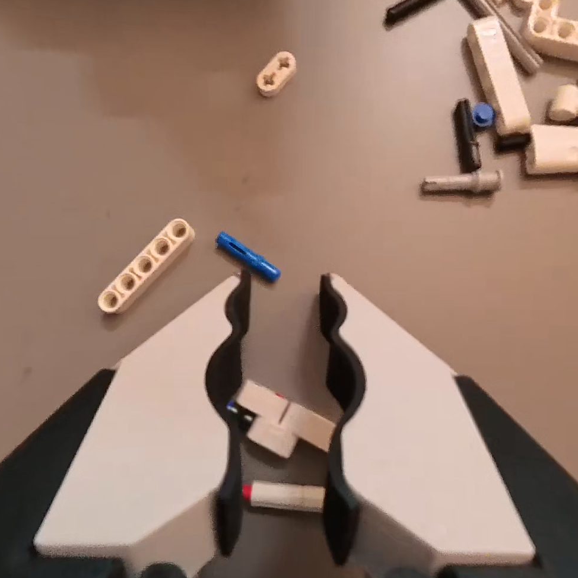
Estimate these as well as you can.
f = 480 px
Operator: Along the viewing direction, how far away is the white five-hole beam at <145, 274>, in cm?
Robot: 15.6 cm
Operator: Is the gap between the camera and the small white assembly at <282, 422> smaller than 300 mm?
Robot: Yes
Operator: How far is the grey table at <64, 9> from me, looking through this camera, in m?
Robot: 0.179 m
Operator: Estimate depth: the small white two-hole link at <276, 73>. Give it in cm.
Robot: 16.7 cm
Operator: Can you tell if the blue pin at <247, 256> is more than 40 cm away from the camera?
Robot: No
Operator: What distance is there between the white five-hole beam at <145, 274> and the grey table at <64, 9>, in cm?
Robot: 10.4 cm
